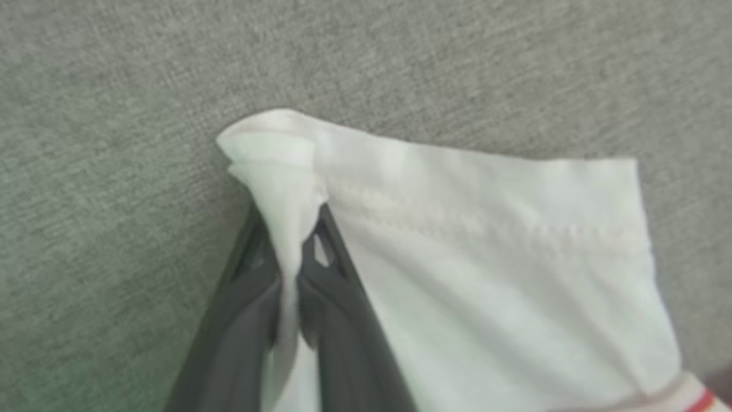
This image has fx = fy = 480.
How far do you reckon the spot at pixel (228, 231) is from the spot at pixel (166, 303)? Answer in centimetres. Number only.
1.8
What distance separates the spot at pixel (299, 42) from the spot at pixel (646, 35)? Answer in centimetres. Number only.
7.3
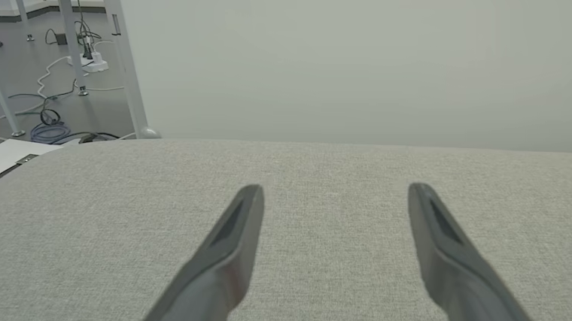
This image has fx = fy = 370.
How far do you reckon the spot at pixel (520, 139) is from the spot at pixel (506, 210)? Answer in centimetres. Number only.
42.9
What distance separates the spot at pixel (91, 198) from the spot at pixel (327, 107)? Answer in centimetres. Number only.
43.3
